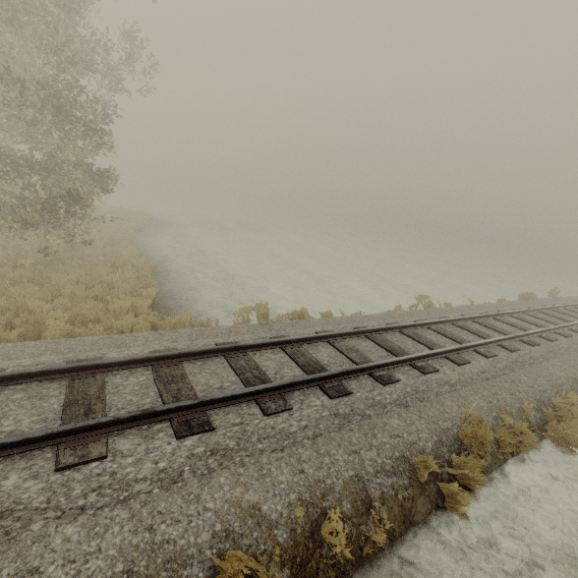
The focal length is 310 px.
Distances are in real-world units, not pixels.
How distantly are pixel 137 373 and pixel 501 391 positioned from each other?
810 cm

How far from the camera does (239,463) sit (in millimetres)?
4362

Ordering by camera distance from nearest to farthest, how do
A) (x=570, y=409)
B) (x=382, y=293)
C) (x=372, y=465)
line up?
(x=372, y=465) < (x=570, y=409) < (x=382, y=293)

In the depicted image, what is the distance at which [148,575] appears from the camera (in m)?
3.02

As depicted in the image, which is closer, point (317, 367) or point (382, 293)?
point (317, 367)

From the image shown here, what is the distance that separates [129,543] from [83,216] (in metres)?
11.0

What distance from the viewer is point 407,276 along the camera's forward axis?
80.6 ft

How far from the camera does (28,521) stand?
126 inches

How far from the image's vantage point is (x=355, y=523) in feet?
13.5

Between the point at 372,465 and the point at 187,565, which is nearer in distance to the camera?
the point at 187,565

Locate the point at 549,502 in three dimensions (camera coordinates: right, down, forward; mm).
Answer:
(4685, 3857, 5664)

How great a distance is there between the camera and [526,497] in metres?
5.66

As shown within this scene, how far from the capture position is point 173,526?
11.2 ft

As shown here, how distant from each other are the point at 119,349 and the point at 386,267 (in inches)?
925

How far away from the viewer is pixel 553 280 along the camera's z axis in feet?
113

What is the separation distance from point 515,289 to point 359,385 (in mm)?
26706

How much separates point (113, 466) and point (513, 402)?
8.01 m

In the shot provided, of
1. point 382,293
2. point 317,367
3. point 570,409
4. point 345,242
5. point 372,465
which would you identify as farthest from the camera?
point 345,242

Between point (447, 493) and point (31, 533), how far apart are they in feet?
18.1

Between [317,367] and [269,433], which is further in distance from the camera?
[317,367]

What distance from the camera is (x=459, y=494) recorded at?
189 inches

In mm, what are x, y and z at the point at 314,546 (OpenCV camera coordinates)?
(301, 3105, 3736)
